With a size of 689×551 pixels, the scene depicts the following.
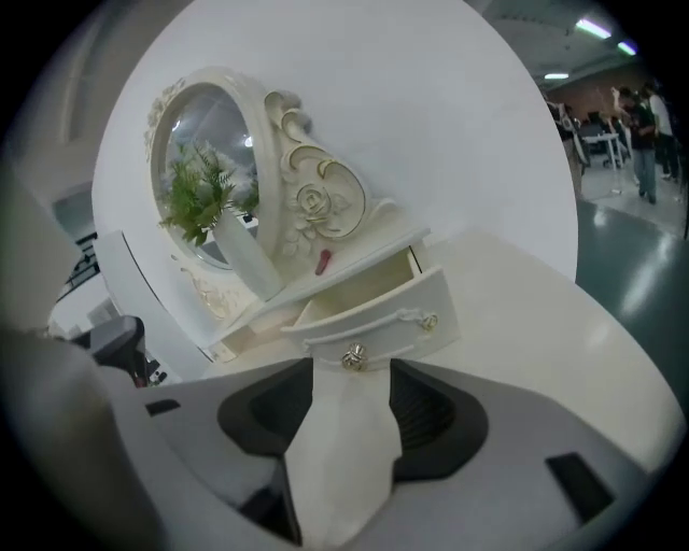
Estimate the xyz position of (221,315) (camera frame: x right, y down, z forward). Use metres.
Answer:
(-0.459, 0.141, 0.497)

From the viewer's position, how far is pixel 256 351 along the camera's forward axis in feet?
1.266

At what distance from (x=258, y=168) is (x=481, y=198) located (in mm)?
416

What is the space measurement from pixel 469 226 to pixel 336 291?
0.916ft

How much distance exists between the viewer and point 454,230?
0.272 m

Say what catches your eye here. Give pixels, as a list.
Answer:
- small metal knob (354, 358)

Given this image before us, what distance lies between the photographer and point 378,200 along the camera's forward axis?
10.20 inches

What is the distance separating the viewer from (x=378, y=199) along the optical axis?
0.857ft

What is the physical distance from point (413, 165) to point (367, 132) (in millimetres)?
96

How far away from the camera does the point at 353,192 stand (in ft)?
0.817

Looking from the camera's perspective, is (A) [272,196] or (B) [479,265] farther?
(A) [272,196]

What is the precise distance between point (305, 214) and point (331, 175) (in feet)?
0.268

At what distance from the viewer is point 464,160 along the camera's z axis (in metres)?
0.211

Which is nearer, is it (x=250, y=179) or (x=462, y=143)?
(x=462, y=143)

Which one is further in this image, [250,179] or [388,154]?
[250,179]

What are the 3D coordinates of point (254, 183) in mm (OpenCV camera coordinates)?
(-220, -223, 324)

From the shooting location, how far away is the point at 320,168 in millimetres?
242

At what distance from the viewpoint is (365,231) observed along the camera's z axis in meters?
0.277
